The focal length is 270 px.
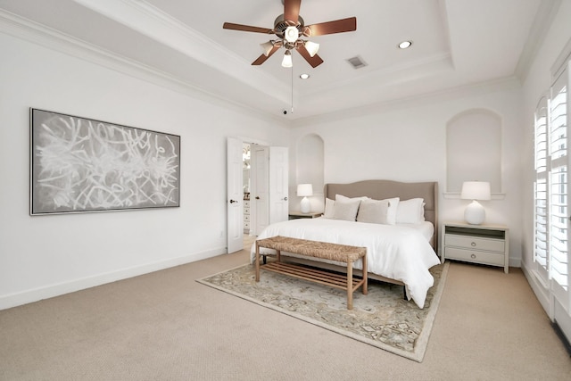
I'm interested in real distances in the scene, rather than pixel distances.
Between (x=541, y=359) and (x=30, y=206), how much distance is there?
4.55m

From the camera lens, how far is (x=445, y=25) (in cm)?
290

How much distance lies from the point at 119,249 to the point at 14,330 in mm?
1307

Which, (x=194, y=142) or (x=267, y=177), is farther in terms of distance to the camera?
(x=267, y=177)

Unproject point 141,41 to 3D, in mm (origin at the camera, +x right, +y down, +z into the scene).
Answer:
(-1600, -1655, 2951)

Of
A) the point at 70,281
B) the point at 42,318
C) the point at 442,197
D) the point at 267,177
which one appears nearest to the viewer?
the point at 42,318

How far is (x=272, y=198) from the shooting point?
18.7 ft

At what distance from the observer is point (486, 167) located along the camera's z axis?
4.36 m

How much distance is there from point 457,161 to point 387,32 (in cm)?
264

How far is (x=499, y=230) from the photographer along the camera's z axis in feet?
12.8

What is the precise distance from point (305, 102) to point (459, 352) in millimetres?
4476

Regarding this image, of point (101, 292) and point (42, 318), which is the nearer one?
point (42, 318)

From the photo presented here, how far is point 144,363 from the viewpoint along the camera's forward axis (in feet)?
5.88

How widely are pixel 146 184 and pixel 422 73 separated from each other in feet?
14.1

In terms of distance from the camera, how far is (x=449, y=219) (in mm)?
4508

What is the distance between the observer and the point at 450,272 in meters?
3.71

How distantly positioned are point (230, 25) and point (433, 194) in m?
4.02

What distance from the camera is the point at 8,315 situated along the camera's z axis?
2443mm

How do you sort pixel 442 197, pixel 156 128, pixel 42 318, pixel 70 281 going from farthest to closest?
pixel 442 197 > pixel 156 128 > pixel 70 281 > pixel 42 318

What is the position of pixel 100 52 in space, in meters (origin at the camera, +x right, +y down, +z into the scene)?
(-2.19, -1.63, 3.14)

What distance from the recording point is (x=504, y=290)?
3.03 m

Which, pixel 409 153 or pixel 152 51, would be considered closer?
pixel 152 51

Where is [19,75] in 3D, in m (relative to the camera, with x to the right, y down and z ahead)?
(-2.69, -1.16, 2.68)
